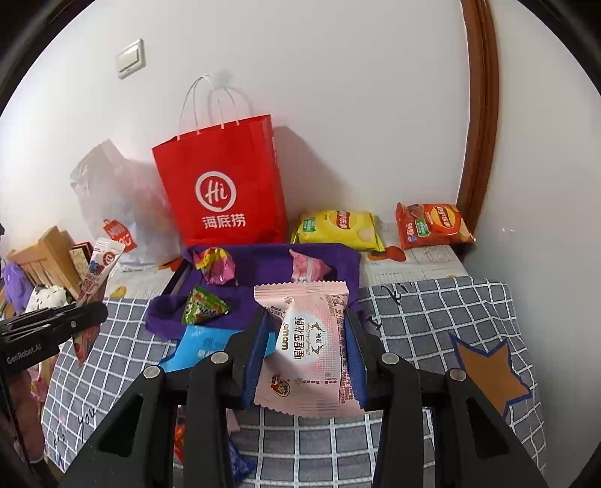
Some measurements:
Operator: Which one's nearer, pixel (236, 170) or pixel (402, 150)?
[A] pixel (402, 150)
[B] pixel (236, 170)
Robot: [B] pixel (236, 170)
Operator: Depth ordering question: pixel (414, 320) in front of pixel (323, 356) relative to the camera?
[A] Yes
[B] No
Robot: [B] No
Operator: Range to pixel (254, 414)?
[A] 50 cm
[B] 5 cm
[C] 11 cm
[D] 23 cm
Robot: [D] 23 cm
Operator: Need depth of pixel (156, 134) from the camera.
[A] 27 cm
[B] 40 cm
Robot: [B] 40 cm
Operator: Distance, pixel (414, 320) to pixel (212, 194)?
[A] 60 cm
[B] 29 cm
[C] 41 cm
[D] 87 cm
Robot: [C] 41 cm
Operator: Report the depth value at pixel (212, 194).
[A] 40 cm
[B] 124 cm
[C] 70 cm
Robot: [A] 40 cm
